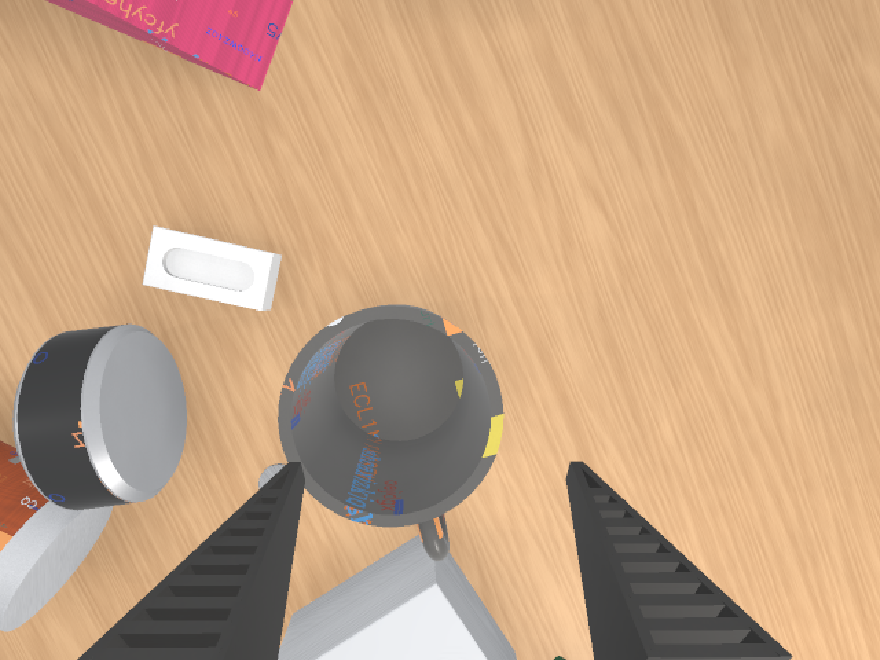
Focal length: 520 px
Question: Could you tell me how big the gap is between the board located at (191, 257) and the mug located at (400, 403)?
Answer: 40 mm

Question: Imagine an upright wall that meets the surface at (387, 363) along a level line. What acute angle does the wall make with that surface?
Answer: 90°

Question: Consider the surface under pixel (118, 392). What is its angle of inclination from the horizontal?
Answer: 90°

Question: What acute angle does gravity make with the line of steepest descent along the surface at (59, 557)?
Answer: 0°

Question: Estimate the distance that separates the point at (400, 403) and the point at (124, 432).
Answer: 135 mm

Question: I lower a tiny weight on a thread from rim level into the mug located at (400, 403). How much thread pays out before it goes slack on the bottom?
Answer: 92 mm

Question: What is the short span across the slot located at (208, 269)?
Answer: 16 mm

